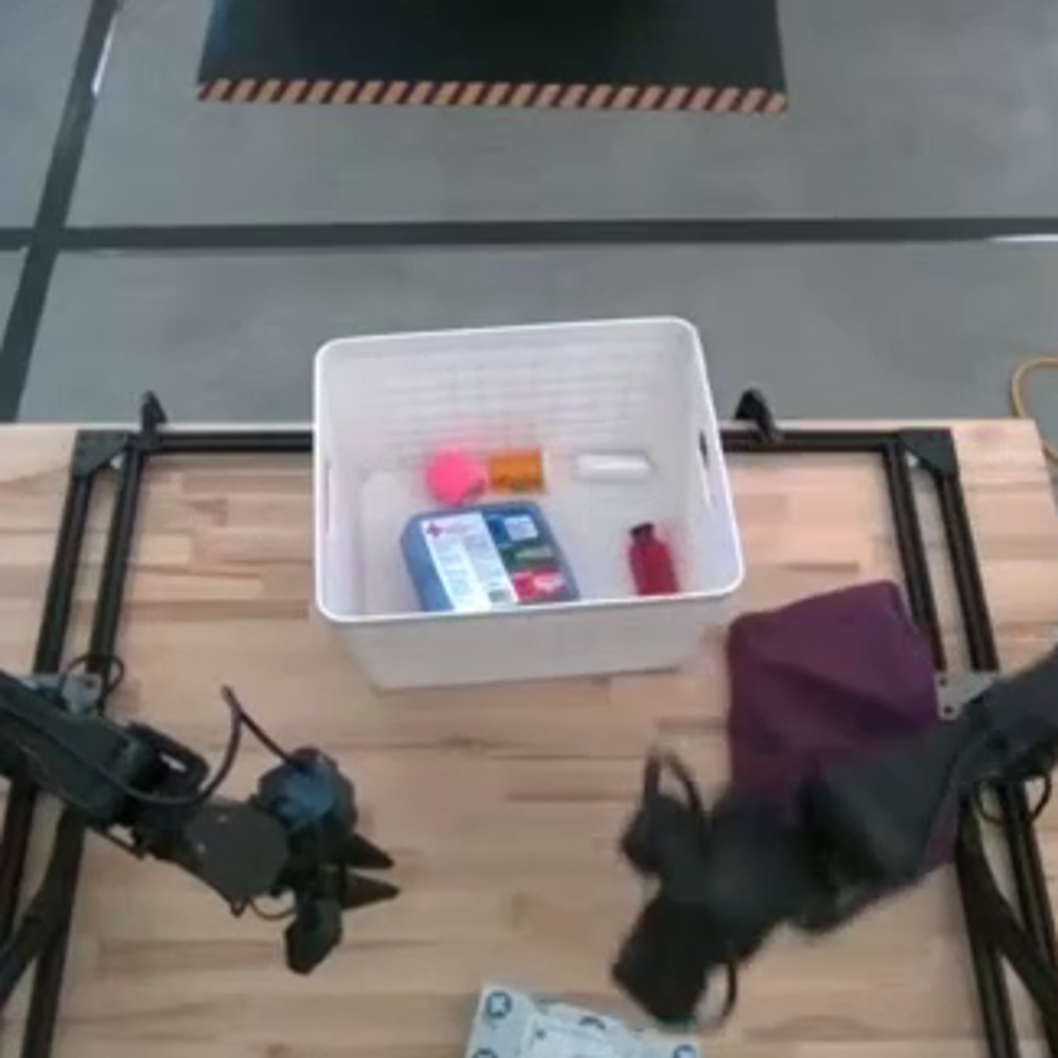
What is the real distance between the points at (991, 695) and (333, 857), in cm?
52.1
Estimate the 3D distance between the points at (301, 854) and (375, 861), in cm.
10.4
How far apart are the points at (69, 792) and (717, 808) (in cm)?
45.9
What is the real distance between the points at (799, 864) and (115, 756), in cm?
45.8
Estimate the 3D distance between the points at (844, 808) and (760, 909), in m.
0.08
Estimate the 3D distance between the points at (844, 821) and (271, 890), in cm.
44.4
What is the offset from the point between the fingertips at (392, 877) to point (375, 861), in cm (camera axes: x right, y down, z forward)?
-1.4, -1.4, 0.0
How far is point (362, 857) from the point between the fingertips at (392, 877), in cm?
3.0
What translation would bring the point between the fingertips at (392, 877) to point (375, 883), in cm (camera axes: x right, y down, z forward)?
-1.0, -0.3, -3.1
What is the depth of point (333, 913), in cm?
75.9
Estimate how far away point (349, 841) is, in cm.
85.4
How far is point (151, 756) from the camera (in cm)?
73.3
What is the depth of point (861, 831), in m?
0.58
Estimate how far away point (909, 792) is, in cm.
58.4
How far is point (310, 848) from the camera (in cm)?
78.6
